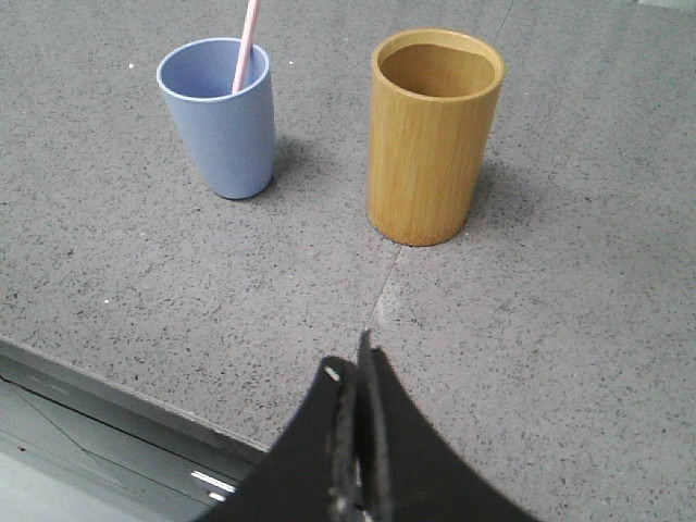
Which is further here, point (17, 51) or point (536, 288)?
point (17, 51)

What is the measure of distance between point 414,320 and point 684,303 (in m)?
0.186

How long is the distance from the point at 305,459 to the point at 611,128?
19.99 inches

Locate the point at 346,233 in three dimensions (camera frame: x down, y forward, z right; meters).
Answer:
(-0.012, 0.417, 0.001)

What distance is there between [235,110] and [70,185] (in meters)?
0.189

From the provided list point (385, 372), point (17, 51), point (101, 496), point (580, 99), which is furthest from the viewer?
point (101, 496)

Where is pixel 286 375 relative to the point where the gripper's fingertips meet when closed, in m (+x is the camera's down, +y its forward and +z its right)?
(0.049, 0.224, -0.040)

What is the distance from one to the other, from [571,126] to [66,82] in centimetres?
50.2

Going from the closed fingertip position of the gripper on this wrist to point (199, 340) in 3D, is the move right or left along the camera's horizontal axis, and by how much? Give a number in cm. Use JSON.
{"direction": "left", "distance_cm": 10.0}

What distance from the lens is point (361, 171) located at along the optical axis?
0.463 meters

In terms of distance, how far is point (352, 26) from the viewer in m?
0.621

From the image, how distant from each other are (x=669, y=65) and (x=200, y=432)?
56.9 cm

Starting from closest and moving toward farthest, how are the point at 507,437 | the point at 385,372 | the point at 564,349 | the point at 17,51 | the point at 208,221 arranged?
the point at 385,372, the point at 507,437, the point at 564,349, the point at 208,221, the point at 17,51

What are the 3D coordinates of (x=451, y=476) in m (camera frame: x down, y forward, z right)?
(0.030, 0.070, 0.014)

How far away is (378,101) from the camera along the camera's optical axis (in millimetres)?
334

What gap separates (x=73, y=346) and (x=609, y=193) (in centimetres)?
41.9

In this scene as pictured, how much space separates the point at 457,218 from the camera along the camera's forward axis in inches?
15.57

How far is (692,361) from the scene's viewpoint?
34.3cm

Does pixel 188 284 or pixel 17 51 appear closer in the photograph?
pixel 188 284

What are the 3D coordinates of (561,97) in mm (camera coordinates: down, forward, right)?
(-148, 527, 212)

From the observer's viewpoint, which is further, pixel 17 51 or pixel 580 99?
pixel 17 51

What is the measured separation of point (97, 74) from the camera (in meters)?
0.565

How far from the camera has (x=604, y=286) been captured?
15.01 inches

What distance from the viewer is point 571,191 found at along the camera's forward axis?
443 millimetres

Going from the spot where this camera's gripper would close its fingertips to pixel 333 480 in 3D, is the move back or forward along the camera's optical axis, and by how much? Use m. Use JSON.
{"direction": "back", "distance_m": 0.046}

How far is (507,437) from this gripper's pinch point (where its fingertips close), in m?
0.231

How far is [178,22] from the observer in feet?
2.079
